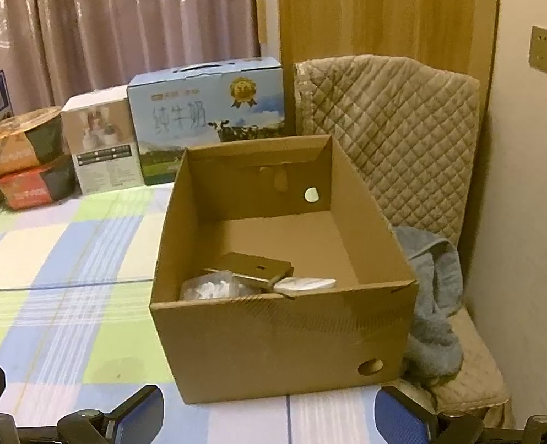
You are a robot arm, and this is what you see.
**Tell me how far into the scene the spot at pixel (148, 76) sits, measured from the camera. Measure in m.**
Maybe 0.710 m.

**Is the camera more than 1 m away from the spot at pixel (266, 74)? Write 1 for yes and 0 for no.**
0

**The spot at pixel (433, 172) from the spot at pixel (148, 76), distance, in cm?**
They're about 63.1 cm apart.

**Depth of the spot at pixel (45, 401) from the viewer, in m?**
About 0.359 m.

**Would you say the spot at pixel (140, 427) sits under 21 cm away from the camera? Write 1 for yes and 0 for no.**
1

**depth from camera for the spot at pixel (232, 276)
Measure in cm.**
I'd say 41.3 cm.

